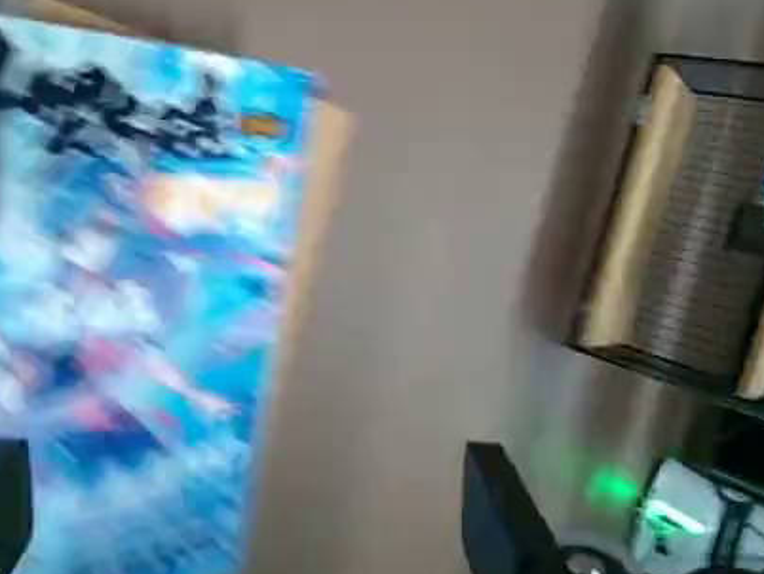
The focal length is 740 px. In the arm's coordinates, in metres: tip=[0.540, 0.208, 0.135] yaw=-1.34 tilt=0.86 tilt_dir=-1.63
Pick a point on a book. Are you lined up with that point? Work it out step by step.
Book: pixel (80, 320)
Where the gripper would land if lowered straight down: (23, 311)
Gap right in the image ≈ 0.018 m
Gap up in the image ≈ -0.009 m
Image right, in the arm's axes = (cos(yaw), sin(yaw)) = (cos(-1.34), sin(-1.34)) = (0.229, -0.973)
Image up, in the arm's axes = (-sin(yaw), cos(yaw)) = (0.973, 0.229)
Move = gap right · image right + gap up · image up = 0.018 · (0.229, -0.973) + (-0.009) · (0.973, 0.229) = (-0.005, -0.020) m
Goal = tip + move = (0.540, 0.208) + (-0.005, -0.020) = (0.535, 0.188) m
Length of the move = √((-0.005)² + (-0.020)²) = 0.021 m
Lined up (within 0.02 m)? 0.021 ≥ 0.02, so no
